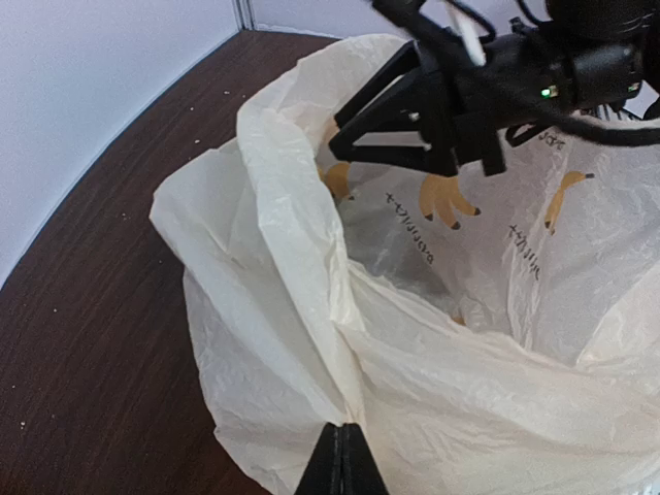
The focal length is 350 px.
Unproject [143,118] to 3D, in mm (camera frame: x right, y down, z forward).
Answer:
(-310, -223, 462)

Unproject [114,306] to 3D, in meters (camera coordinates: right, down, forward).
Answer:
(-0.233, 0.051, 0.308)

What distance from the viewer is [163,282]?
32.0cm

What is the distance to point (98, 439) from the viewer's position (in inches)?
9.49

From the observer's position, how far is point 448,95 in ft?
0.520

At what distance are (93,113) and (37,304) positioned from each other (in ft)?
0.968

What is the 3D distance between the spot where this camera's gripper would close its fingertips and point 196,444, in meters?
0.219

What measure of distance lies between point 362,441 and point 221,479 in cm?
22.6

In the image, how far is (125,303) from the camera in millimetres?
309

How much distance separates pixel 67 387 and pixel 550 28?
19.35 inches

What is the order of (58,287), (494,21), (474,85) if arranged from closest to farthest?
(474,85)
(58,287)
(494,21)

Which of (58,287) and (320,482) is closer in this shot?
(320,482)

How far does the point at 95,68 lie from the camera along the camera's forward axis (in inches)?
14.89

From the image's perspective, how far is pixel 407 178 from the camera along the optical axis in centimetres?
25.6

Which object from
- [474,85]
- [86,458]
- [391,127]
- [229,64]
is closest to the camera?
[474,85]

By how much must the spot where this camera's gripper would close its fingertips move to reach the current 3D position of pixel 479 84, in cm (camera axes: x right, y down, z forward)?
(6.7, -13.8, 5.2)

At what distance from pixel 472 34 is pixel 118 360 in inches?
14.84

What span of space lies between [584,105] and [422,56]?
0.097 metres

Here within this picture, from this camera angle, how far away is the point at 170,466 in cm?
23.4

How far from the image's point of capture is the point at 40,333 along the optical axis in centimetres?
29.2

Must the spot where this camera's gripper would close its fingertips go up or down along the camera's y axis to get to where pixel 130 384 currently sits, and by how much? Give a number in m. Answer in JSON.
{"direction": "down", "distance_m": 0.064}

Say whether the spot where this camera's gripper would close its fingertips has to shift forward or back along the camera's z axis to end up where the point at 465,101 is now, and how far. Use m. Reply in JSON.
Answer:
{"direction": "forward", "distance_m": 0.059}

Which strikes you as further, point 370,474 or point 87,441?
point 87,441

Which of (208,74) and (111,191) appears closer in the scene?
(111,191)

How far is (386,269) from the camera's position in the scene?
28.6 cm

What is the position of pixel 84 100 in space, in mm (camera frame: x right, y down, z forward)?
(-379, -235, 384)

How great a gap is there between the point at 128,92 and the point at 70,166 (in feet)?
0.504
